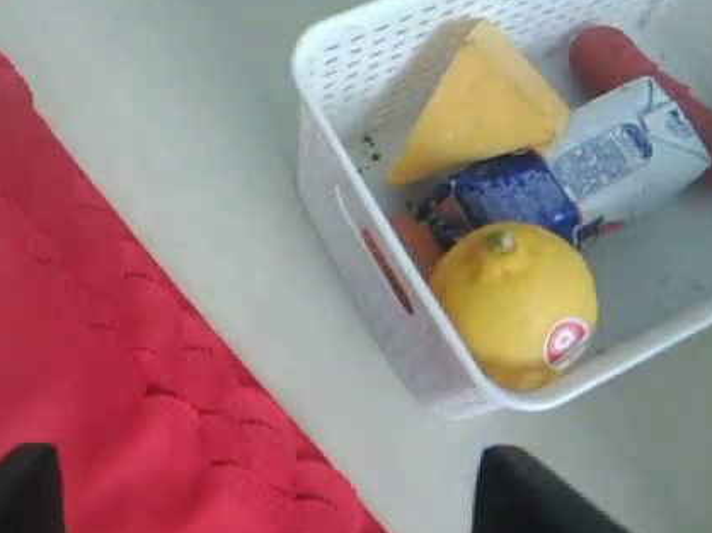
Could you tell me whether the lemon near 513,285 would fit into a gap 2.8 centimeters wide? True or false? False.
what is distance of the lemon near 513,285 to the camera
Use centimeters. About 25.1 centimeters from the camera.
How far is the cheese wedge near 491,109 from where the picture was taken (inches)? Depth: 12.3 inches.
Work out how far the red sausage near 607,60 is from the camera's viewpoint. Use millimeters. I'd say 362 millimeters.
